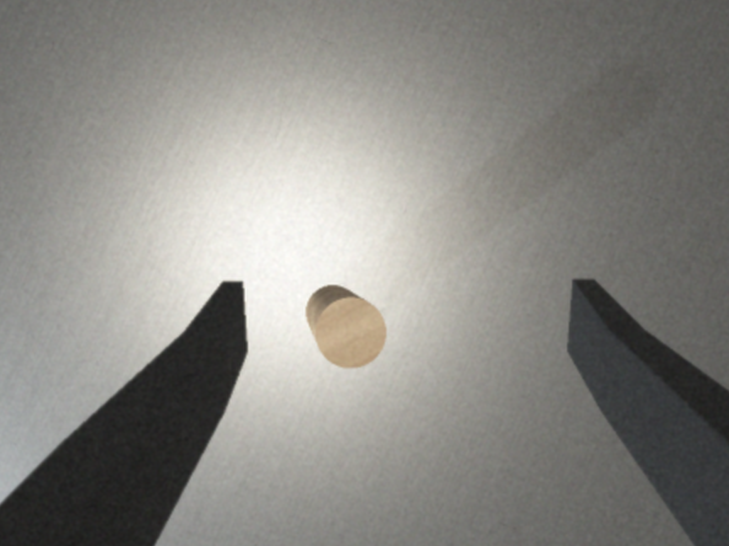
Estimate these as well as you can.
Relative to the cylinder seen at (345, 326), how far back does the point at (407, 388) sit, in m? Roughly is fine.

The point at (407, 388) is farther by 0.08 m.

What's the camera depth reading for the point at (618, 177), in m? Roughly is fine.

Depth: 0.33 m.

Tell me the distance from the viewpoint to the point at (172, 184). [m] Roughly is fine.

0.31 m, roughly.

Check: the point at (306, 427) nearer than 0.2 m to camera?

no

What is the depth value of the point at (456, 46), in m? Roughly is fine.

0.32 m.

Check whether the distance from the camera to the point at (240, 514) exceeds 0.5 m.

no

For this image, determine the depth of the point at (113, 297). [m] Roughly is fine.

Its depth is about 0.30 m.

